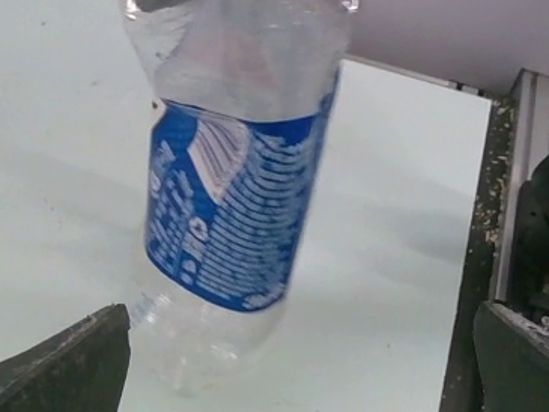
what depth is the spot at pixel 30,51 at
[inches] Approx. 29.6 in.
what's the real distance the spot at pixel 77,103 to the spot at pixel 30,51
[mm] Approx. 112 mm.
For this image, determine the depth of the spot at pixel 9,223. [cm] Approx. 59.0 cm.
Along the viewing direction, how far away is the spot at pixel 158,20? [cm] Approx. 13.8 cm.
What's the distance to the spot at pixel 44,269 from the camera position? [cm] Approx. 55.8 cm.
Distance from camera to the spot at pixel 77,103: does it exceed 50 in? No.
